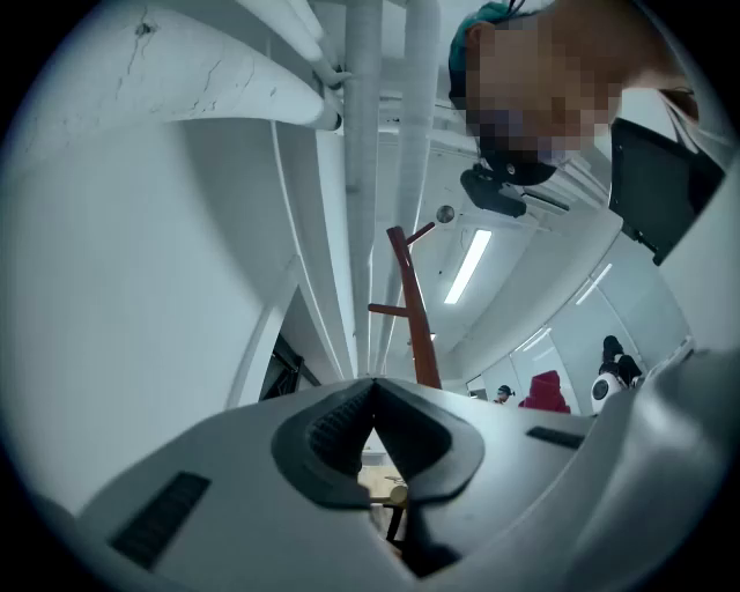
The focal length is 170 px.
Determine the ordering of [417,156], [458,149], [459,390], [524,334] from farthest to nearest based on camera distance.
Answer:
[459,390], [524,334], [458,149], [417,156]

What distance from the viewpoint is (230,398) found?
34.3 cm

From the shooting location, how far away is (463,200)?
67.71 inches

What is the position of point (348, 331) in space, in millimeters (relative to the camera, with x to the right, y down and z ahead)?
(-198, 310, 1532)

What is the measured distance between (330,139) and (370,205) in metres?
0.337

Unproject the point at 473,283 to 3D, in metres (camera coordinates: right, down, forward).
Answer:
(1.765, -0.221, 2.747)

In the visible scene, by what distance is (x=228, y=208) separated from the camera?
1.113ft

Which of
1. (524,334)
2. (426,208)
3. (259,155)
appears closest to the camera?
(259,155)

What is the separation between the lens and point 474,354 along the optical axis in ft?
12.621

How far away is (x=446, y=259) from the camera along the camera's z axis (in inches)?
93.04

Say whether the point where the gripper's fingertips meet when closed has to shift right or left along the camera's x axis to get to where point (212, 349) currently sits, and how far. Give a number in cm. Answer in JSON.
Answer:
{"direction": "left", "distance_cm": 37.6}

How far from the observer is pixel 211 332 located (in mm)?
315

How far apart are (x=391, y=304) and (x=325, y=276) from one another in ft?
1.554

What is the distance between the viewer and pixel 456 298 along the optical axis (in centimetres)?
232.2

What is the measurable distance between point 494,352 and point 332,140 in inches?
168.35

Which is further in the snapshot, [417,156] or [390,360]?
[390,360]

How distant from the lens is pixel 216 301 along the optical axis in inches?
13.22

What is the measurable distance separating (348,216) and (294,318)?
0.630 m

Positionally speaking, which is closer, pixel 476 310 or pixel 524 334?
pixel 524 334

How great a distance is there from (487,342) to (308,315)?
3.960m

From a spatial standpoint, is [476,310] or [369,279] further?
[476,310]

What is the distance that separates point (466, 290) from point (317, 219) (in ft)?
9.501

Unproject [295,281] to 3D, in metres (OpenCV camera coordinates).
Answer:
(-0.327, -0.066, 0.722)

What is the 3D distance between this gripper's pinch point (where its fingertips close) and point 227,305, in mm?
454

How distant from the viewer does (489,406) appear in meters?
0.064

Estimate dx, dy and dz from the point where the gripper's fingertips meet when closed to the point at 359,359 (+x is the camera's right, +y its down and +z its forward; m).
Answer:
(-0.144, 0.670, 1.842)

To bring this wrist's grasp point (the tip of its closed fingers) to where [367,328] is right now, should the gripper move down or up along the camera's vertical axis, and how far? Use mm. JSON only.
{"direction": "down", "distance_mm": 213}
